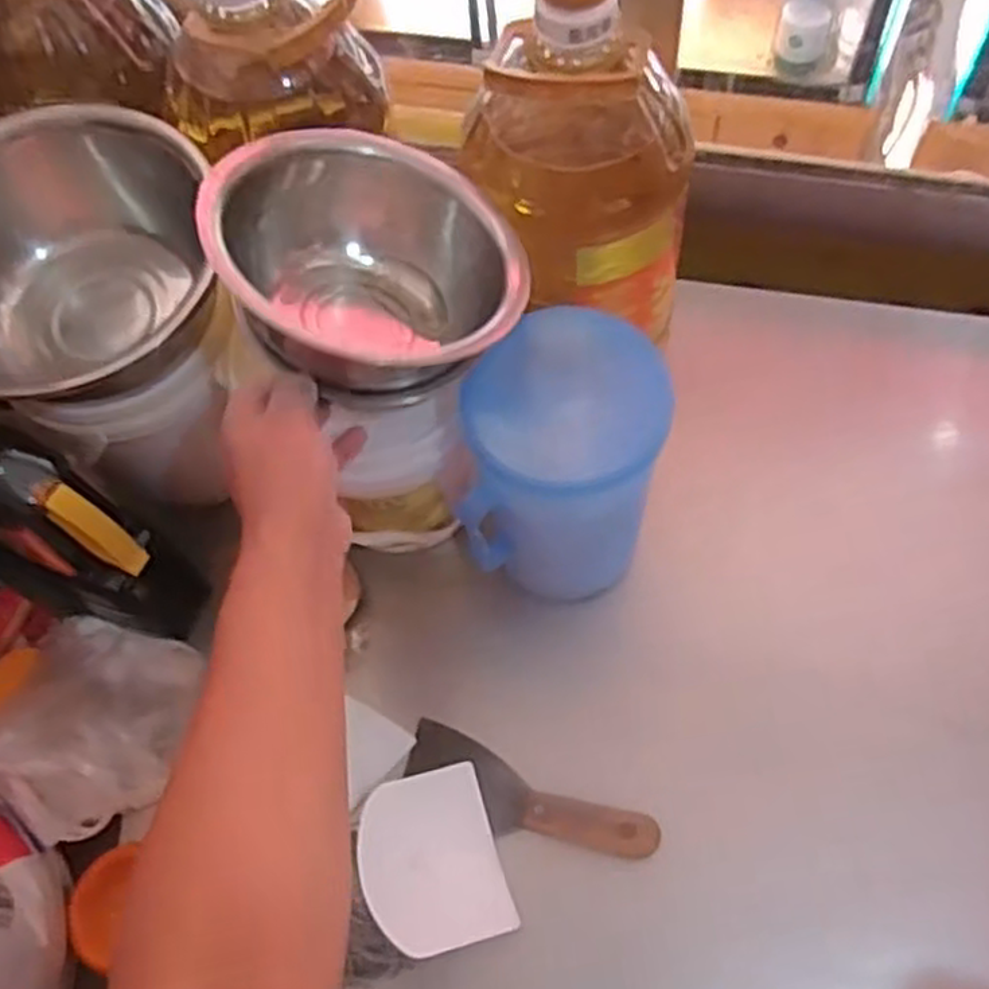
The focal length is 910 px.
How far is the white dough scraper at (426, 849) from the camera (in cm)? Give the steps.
Edges: (400, 778), (454, 952)
Real span: about 12.8 cm
Apparent span = sqrt((454 - 400)^2 + (952 - 778)^2) = 182 px
Distance from the camera = focal length * real span / apparent span = 910 * 12.8 / 182 = 64.0 cm
